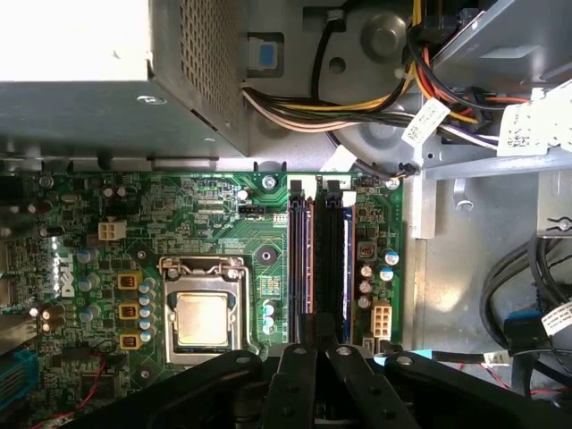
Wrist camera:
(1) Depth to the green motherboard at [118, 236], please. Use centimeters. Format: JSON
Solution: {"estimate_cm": 20.3}
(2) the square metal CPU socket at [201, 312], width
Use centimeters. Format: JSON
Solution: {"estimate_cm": 3.0}
